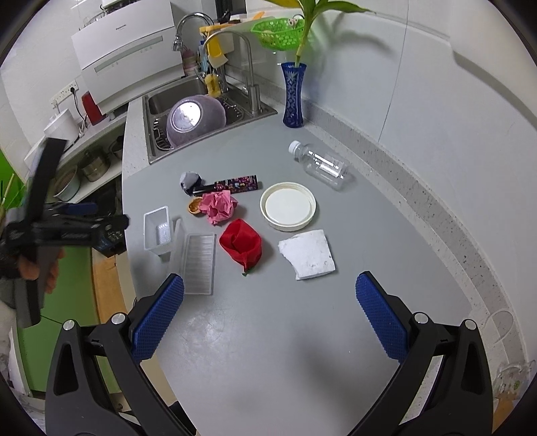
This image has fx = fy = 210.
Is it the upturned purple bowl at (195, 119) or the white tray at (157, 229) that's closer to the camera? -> The white tray
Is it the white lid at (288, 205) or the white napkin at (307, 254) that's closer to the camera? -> The white napkin
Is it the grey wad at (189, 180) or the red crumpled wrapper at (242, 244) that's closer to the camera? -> The red crumpled wrapper
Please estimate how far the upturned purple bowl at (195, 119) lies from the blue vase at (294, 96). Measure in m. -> 0.284 meters
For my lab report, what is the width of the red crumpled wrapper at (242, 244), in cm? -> 6.9 centimeters
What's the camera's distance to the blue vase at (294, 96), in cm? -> 43.9 centimeters
